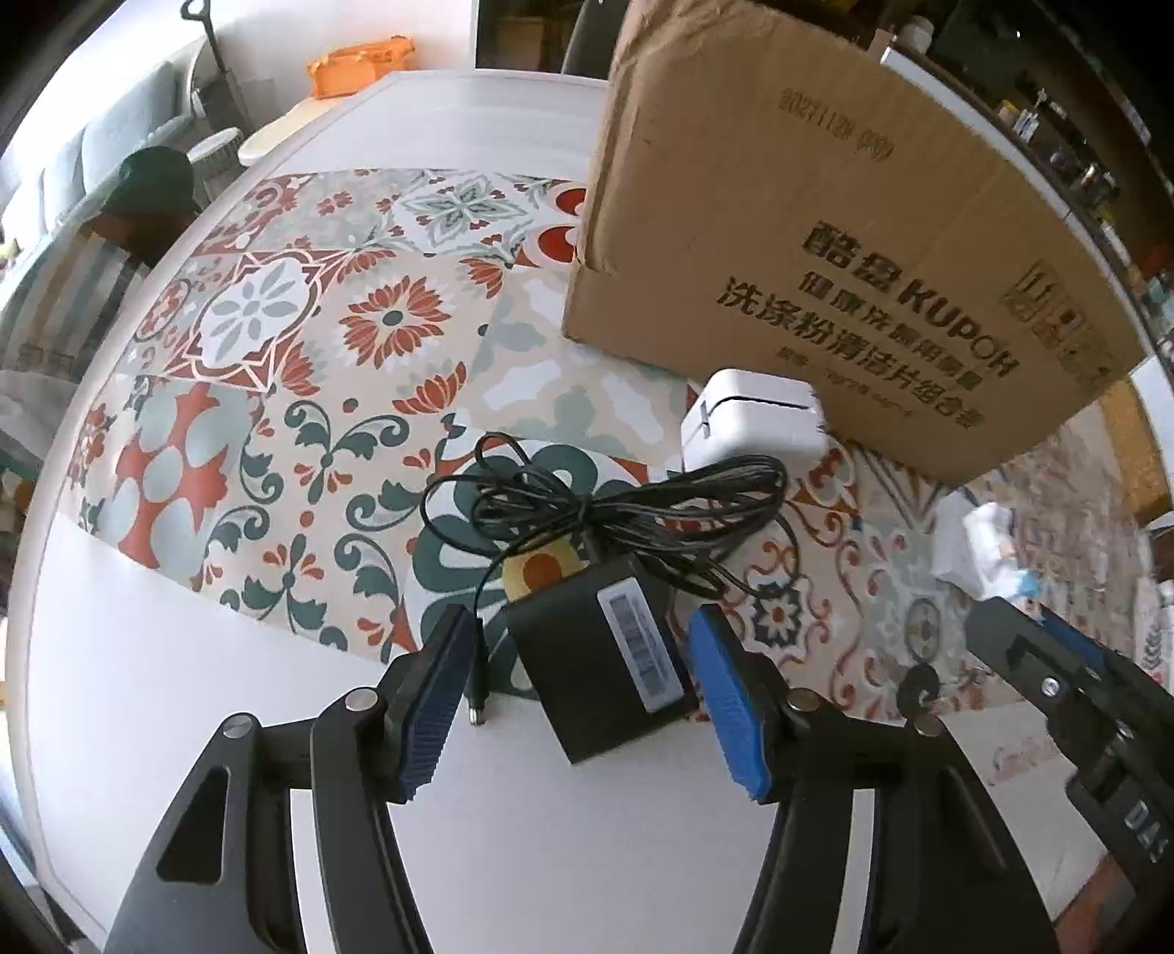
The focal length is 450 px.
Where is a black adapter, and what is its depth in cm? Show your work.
Location: (593, 641)
Edges: (534, 688), (666, 627)
Span in pixels = sqrt((666 - 534)^2 + (688 - 627)^2) = 145 px
True span: about 3.8 cm
Depth = focal length * true span / span in pixels = 450 * 3.8 / 145 = 11.8 cm
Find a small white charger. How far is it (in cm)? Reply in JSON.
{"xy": [748, 412], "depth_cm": 13.5}
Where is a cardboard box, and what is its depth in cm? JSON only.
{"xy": [789, 210], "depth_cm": 9.9}
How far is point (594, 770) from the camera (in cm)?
13.1
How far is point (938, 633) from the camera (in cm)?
16.5
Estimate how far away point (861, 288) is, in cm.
11.3
